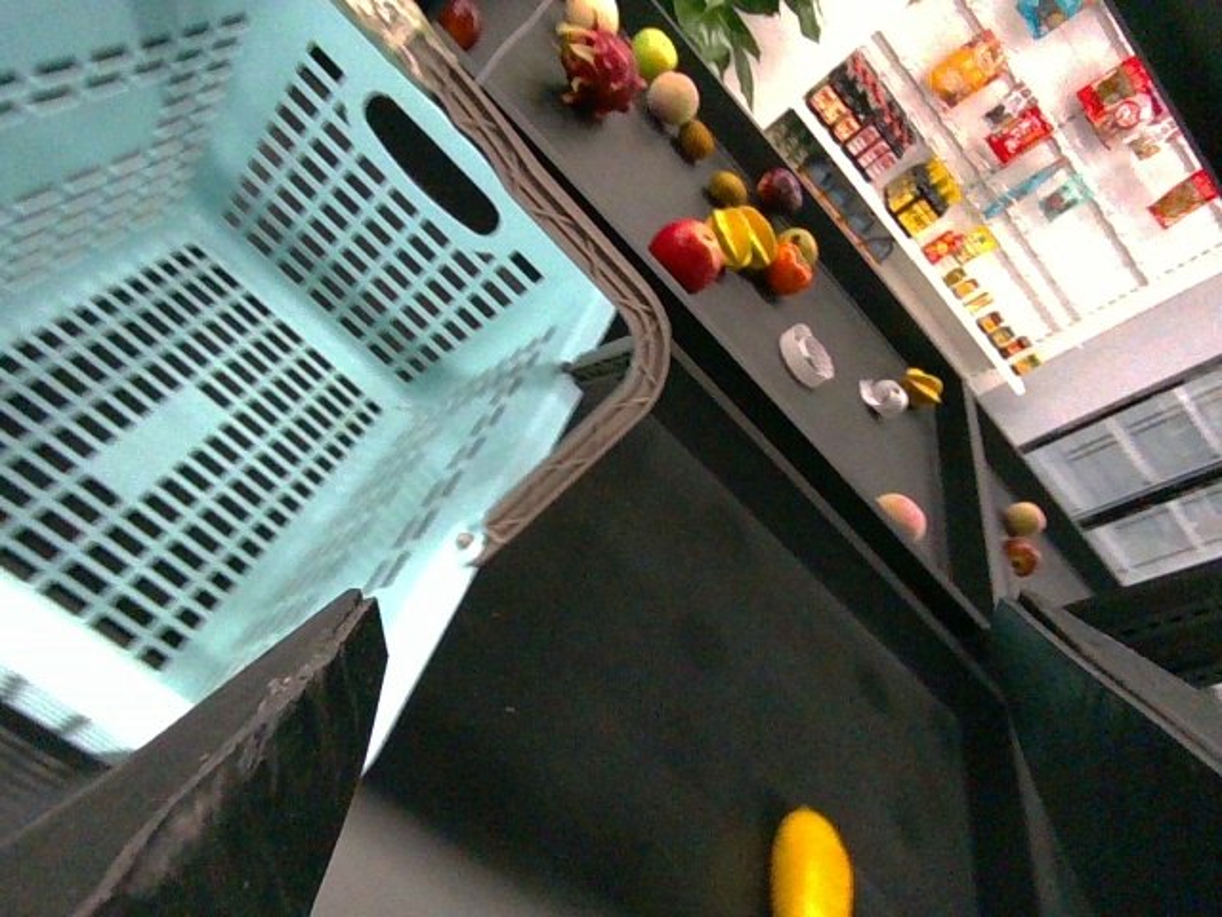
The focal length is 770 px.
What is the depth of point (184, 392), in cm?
46.4
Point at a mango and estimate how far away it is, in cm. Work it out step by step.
Position in the image: (810, 866)
Edges: (770, 861), (850, 861)
Span in the image = 850 − 770 = 80 px
Physical span ≈ 6.9 cm
Depth = focal length × physical span / span in the image = 770 × 6.9 / 80 = 66.4 cm
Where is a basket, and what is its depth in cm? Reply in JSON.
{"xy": [210, 363], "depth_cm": 48.4}
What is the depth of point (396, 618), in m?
0.29
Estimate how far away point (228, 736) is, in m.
0.07
